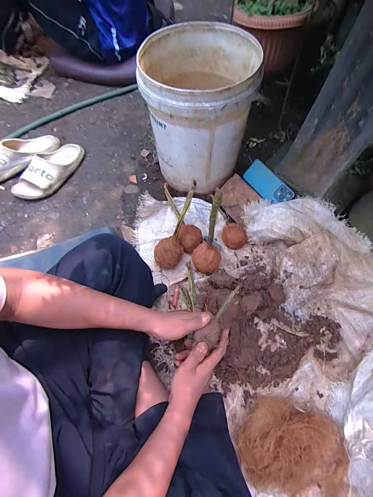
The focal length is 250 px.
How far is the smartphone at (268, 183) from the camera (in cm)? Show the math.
Edge pixels: (252, 162), (293, 199)
Actual size across the line of sight ≈ 17.1 cm
Apparent size = √((293 − 252)² + (199 − 162)²) = 55 px
Depth = focal length × actual size ÷ apparent size = 250 × 17.1 ÷ 55 = 77.7 cm
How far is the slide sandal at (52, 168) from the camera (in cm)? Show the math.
Edge pixels: (73, 144), (22, 199)
Actual size across the line of sight ≈ 26.2 cm
Apparent size = √((73 − 22)² + (199 − 144)²) = 75 px
Depth = focal length × actual size ÷ apparent size = 250 × 26.2 ÷ 75 = 87.3 cm
